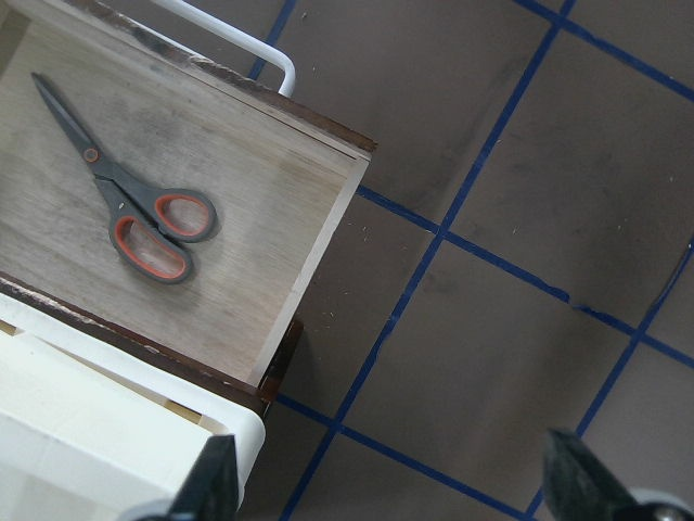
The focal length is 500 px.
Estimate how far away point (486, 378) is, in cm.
54.0
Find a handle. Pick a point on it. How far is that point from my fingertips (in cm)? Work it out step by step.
Where the fingertips would meet: pixel (386, 443), depth ≈ 16.0 cm
Handle: pixel (141, 244), depth ≈ 40.0 cm
Ahead = object depth - fingertip depth = 40.0 - 16.0 = 24.0 cm
Right of the fingertips ≈ -17.7 cm
Down from the fingertips ≈ -7.2 cm
Straight-line distance = sqrt(ahead^2 + right^2 + down^2) = sqrt(24.0^2 + (-17.7)^2 + (-7.2)^2) = 30.7 cm
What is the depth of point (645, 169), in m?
0.512
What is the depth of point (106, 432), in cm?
26.0
